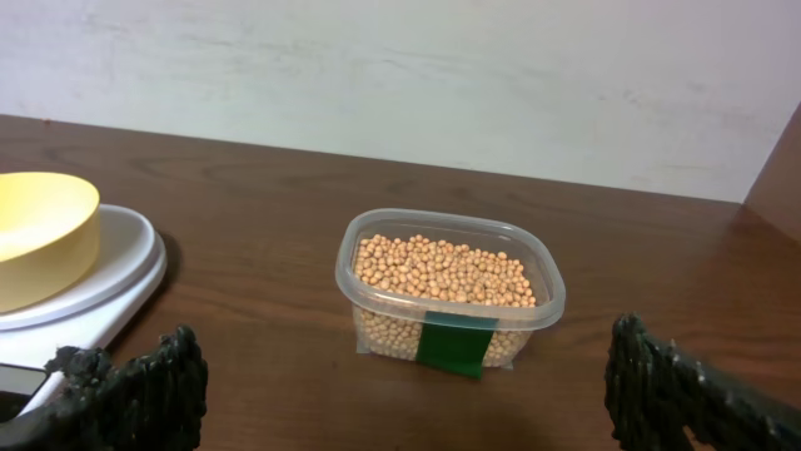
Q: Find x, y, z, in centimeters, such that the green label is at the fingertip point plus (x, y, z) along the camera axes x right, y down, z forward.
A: (3.8, 5.2, 18.4)
